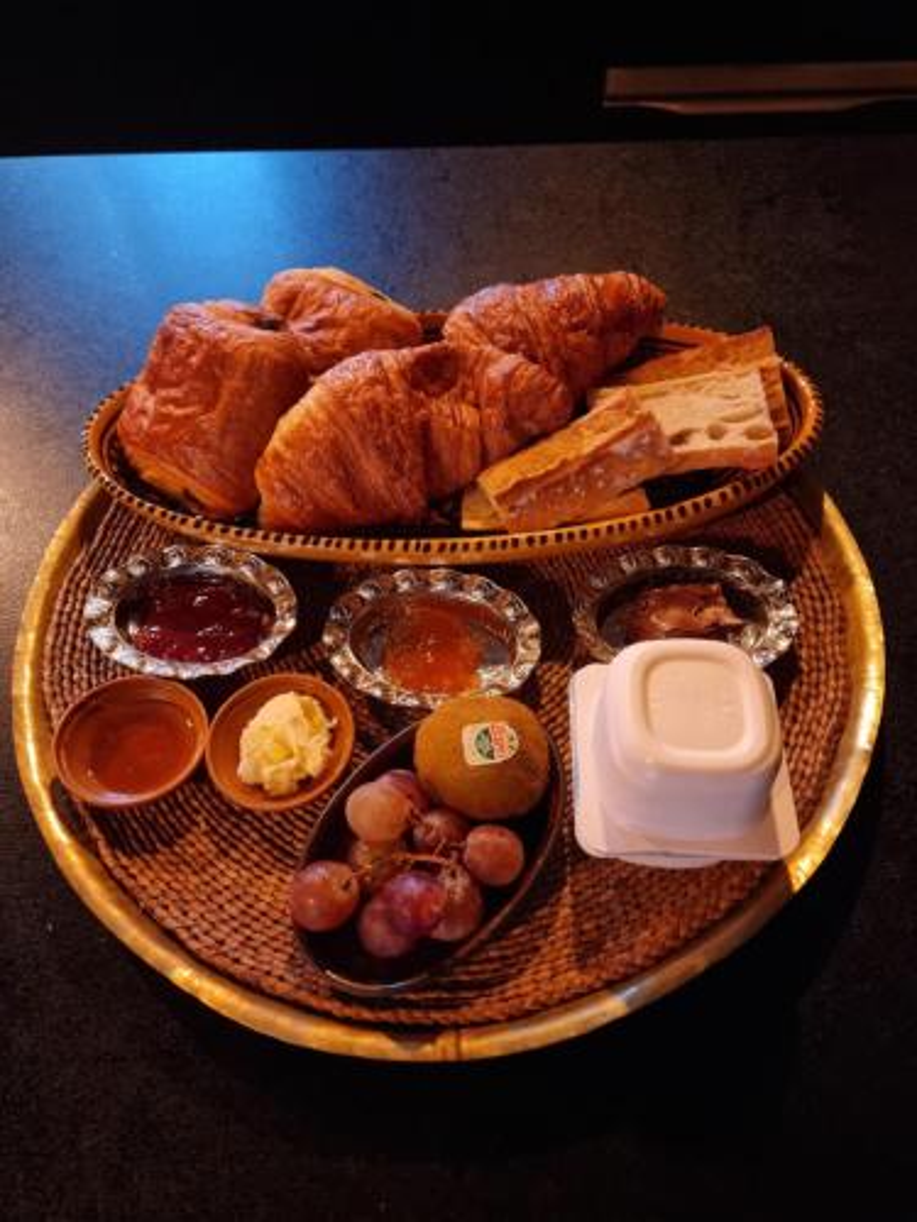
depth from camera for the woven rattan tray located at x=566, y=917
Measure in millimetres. Estimated at 543 millimetres.
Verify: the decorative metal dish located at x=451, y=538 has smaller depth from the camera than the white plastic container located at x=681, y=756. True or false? false
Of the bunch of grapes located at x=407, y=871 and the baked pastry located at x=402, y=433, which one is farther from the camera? The baked pastry is further.
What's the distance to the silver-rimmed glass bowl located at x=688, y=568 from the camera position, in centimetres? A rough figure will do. That's 64 centimetres.
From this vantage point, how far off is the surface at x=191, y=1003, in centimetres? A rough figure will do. Estimated at 54 centimetres.
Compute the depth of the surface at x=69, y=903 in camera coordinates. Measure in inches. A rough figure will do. It's about 22 inches away.
